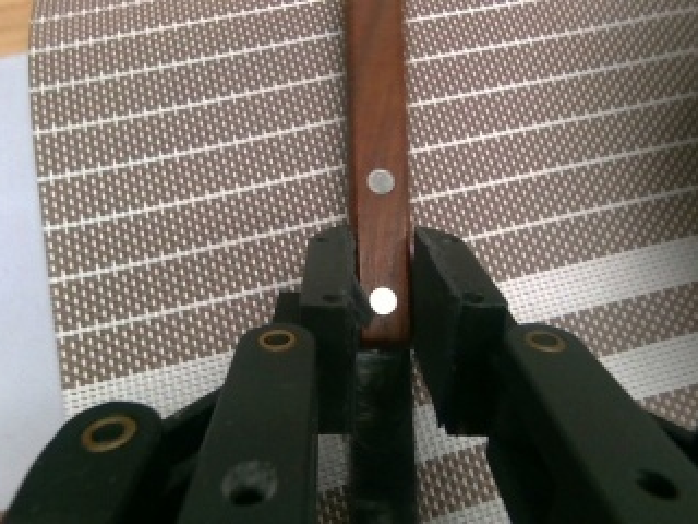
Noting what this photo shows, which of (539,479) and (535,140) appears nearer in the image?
(539,479)

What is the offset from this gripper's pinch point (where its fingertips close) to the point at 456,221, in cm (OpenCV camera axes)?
(2.1, -1.2, 0.8)

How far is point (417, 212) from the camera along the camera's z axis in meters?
0.120

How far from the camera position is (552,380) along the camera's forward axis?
0.064 m

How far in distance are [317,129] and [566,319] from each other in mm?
78

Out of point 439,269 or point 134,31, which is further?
point 134,31

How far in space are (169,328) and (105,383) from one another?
0.018m

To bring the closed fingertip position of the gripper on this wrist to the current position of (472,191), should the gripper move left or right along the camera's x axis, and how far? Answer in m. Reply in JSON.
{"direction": "right", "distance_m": 0.025}

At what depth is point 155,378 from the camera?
0.106 m

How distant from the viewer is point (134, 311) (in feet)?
0.359

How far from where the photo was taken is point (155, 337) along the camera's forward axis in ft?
0.355

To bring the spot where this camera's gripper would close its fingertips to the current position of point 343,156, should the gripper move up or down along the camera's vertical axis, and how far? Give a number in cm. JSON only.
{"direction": "up", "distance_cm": 2.9}

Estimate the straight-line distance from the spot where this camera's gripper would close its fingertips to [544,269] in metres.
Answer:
0.042

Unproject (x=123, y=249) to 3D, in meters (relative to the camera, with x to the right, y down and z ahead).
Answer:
(-0.055, -0.003, 0.113)

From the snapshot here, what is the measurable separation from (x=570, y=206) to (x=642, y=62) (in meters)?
0.051

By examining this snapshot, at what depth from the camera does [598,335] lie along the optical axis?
114 millimetres

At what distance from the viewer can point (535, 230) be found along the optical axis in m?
0.120

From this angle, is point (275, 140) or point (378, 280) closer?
point (378, 280)

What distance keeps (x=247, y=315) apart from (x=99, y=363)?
3.5cm

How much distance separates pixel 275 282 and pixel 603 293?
0.080 metres

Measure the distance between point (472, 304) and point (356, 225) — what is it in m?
0.034

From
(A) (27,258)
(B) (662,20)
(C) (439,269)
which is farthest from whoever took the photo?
(B) (662,20)

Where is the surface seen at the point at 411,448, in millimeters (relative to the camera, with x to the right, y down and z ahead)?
(11, 35, 88)

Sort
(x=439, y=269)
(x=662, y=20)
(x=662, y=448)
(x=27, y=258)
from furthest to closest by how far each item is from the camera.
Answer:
(x=662, y=20)
(x=27, y=258)
(x=439, y=269)
(x=662, y=448)

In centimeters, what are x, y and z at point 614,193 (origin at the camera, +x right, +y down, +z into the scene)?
(6.8, -1.8, 12.4)

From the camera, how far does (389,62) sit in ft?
0.344

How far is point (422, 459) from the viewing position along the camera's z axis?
0.335 feet
